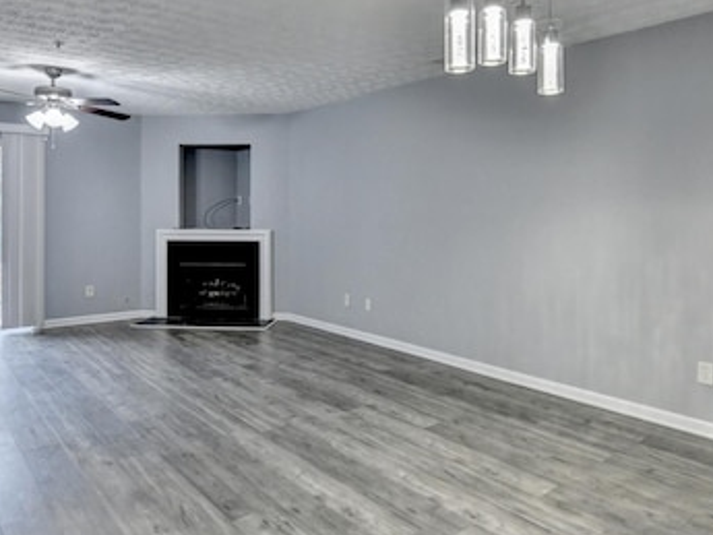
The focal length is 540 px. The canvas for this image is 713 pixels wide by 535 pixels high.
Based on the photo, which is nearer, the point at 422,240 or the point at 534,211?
the point at 534,211

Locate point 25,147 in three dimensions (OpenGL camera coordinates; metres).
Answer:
(-3.69, 1.37, -6.09)

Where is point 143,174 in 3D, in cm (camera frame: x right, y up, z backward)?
(-277, 125, -708)

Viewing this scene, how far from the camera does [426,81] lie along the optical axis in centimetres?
497

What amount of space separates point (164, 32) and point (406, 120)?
2.42 metres

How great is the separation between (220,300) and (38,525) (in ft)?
14.9

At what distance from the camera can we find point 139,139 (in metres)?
7.02

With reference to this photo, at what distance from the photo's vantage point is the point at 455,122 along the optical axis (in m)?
4.71

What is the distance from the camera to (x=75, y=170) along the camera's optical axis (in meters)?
6.60

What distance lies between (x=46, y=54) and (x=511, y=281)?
4094 millimetres

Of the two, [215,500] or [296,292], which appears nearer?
[215,500]

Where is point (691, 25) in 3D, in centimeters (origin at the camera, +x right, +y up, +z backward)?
(213, 154, -321)

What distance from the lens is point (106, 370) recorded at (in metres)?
4.83

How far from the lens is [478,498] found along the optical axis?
105 inches

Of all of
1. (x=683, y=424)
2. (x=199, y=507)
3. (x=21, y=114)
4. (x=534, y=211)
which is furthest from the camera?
(x=21, y=114)

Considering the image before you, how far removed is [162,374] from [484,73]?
373cm

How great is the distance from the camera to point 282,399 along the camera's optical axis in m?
4.08

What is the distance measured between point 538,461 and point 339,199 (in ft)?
12.5

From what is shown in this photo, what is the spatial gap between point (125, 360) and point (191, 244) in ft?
6.95

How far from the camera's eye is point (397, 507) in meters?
2.61

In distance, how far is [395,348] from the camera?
17.9 feet

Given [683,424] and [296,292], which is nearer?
[683,424]

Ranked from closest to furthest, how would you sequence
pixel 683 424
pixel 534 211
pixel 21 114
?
pixel 683 424
pixel 534 211
pixel 21 114
